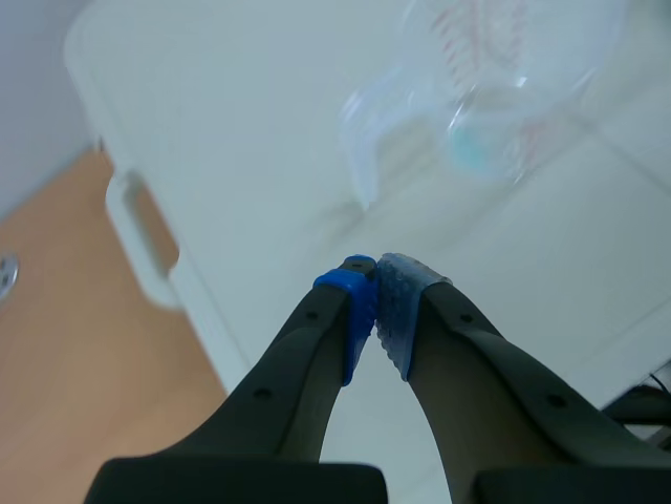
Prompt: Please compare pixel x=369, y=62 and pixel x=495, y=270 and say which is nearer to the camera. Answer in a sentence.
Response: Pretty sure it's pixel x=495, y=270.

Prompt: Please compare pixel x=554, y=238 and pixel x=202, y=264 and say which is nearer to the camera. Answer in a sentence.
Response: Pretty sure it's pixel x=554, y=238.

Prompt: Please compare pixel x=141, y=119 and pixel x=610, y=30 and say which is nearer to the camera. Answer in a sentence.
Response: Pretty sure it's pixel x=610, y=30.

